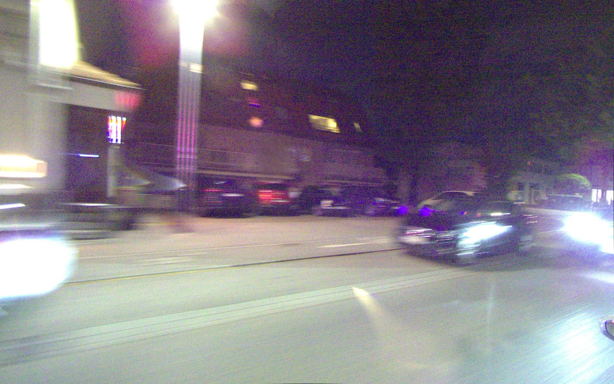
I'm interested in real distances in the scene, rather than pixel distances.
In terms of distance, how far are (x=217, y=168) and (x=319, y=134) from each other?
8.51 m

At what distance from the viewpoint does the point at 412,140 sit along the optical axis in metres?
18.7

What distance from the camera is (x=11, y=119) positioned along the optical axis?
6.50 metres

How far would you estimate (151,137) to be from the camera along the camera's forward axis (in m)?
22.5

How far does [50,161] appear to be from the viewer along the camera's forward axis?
702 centimetres

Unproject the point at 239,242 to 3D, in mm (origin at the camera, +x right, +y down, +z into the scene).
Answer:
(-1738, 1146, 7775)

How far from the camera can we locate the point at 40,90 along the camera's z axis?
663 cm

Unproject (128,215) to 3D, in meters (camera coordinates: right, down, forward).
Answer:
(-4.91, 0.56, 8.55)

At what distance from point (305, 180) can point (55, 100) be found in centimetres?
1778

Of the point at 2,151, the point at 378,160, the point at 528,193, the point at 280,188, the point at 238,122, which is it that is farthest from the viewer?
the point at 378,160

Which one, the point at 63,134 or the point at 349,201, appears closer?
the point at 63,134

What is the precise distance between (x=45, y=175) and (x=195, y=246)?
11.5 ft

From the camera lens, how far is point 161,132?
22.9 meters

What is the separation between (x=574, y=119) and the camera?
12155 millimetres

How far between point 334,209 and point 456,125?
11.9 meters

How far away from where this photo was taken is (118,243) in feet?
23.7

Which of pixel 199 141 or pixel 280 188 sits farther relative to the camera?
pixel 199 141

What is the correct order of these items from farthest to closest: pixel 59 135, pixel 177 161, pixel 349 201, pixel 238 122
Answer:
pixel 238 122
pixel 177 161
pixel 349 201
pixel 59 135

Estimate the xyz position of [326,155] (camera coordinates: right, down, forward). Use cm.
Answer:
(139, -300, 2522)

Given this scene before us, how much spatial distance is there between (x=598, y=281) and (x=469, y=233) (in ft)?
7.27

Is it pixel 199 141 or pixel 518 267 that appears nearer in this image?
pixel 518 267

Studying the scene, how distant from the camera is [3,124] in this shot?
6456 mm

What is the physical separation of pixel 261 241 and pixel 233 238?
0.72 m
